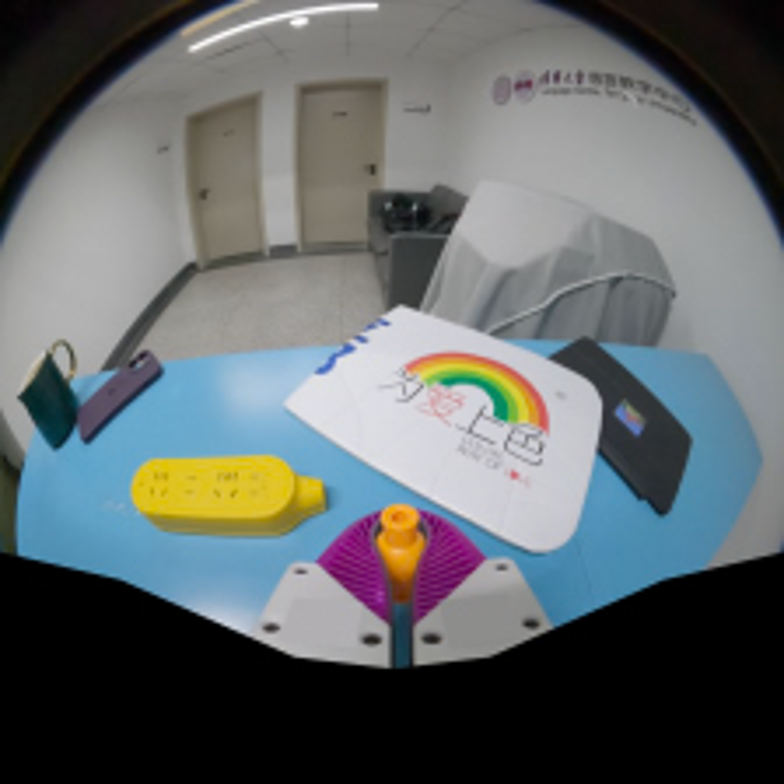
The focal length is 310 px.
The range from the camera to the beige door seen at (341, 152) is 2417 millimeters.
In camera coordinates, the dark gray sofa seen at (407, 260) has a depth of 1434 millimeters.
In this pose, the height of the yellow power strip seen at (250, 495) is 34 millimeters.
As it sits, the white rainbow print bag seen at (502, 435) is 20 millimeters tall.
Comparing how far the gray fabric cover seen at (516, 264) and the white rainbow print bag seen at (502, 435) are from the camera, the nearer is the white rainbow print bag.
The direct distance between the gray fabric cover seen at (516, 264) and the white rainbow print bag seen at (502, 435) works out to 462 millimeters.
